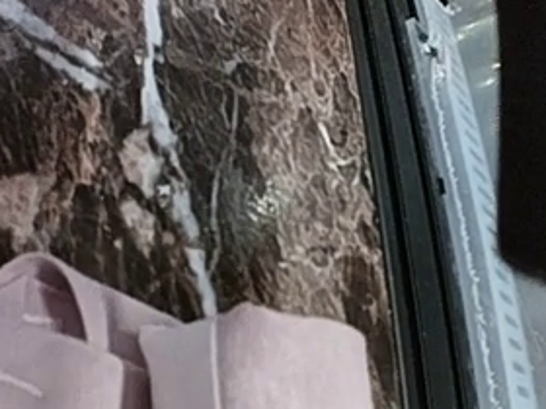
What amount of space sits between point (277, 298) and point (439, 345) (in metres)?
0.089

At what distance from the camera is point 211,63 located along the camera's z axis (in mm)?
165

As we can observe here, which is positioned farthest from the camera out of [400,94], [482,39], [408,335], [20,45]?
[482,39]

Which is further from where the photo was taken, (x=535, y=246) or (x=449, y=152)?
(x=449, y=152)

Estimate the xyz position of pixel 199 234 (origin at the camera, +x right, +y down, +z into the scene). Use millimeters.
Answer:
(-15, 6, 138)

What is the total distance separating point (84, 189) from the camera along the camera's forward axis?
0.116 metres

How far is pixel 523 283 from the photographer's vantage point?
0.319 meters

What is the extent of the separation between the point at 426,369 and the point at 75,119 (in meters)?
0.136

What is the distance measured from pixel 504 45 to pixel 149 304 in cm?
7.4

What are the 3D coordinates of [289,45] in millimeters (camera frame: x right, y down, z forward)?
(5, -49, 204)

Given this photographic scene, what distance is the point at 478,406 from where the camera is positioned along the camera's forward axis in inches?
8.85

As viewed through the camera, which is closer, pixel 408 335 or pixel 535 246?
pixel 535 246

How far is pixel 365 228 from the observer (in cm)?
20.1

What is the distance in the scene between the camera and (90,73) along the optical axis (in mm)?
127

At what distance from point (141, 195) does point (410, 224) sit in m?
0.126

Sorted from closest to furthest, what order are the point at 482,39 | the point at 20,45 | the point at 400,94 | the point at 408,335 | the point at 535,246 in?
the point at 535,246, the point at 20,45, the point at 408,335, the point at 400,94, the point at 482,39

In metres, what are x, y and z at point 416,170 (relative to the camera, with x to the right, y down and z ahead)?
(0.055, -0.014, 0.255)

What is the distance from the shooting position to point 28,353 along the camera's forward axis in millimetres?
85

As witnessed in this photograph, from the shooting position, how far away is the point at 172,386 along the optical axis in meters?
0.091

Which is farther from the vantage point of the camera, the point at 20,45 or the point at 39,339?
the point at 20,45

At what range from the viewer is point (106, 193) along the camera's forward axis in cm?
12.0

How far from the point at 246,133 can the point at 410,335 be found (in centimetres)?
8.4
